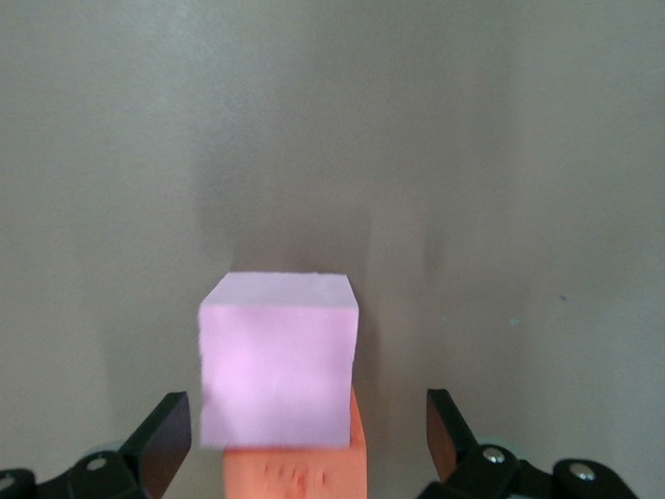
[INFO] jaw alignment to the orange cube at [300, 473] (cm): 0.3 to the left, 3.0 down
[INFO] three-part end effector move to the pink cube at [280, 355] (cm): 1.0 to the left, 2.3 up, 1.3 back
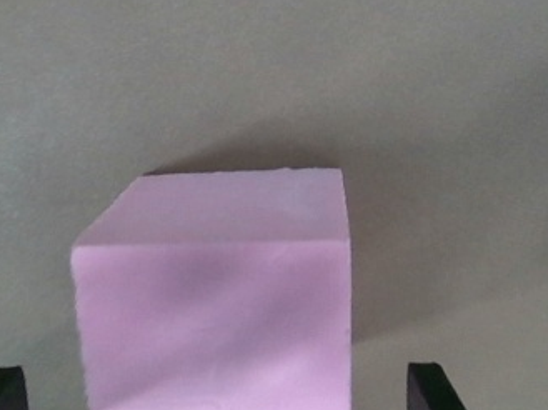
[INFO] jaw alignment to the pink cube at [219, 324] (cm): 0.2 to the right, 2.5 up
